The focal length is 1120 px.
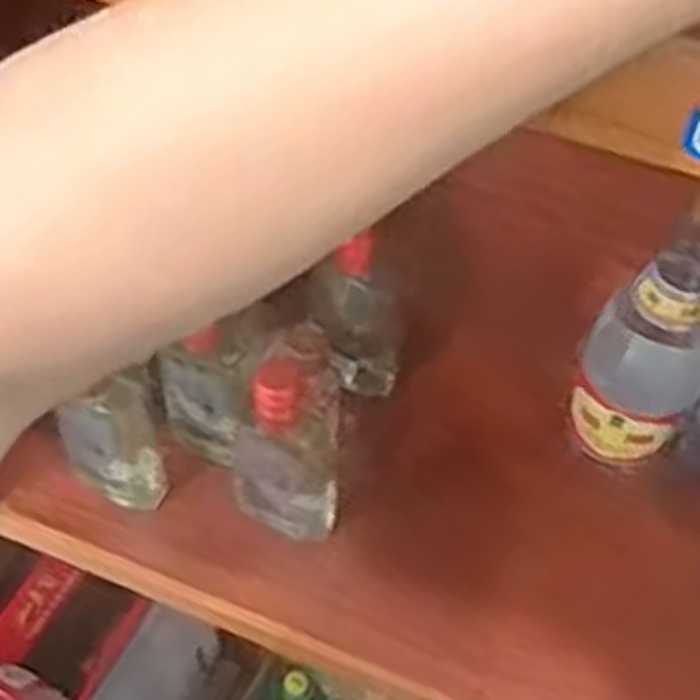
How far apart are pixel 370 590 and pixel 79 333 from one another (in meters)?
0.52

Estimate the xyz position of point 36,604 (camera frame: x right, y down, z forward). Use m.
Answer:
(-0.348, 0.282, 1.208)

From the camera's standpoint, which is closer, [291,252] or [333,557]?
[291,252]

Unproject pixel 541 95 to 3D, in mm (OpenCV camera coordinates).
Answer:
(39, -52, 237)

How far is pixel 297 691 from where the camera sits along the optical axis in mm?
1386

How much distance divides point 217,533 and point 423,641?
15.6cm

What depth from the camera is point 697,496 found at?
29.24 inches

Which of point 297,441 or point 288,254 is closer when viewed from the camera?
point 288,254

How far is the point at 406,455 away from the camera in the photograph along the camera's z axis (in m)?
0.77

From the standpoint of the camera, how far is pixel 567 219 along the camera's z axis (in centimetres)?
76.6

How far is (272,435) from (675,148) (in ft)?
1.27

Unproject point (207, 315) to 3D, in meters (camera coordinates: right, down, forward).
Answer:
(-0.035, -0.008, 0.273)

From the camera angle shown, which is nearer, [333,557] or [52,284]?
[52,284]

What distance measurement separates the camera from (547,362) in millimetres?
788

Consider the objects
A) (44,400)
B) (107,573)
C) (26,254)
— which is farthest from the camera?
(107,573)

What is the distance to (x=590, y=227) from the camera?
30.06 inches

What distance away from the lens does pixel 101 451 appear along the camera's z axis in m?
0.68

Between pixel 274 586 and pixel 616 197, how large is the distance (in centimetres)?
34.1

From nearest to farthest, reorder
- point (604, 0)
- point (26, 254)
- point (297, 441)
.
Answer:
point (604, 0)
point (26, 254)
point (297, 441)

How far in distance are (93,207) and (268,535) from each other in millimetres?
533

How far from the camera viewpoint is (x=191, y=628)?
1459 millimetres

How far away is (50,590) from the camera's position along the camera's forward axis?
1.22 m

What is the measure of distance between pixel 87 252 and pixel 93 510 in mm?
512
